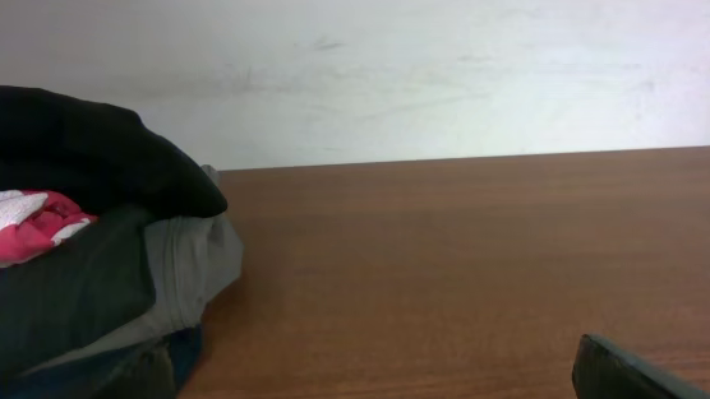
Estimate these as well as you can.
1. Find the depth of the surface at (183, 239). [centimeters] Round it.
approximately 33 centimeters
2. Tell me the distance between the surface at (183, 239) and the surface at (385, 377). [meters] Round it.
approximately 0.19 meters
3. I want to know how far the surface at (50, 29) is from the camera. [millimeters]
approximately 565 millimeters
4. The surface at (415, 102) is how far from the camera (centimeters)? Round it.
approximately 59 centimeters
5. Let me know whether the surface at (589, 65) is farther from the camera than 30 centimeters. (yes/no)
yes
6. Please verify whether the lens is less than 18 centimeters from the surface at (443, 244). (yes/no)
no
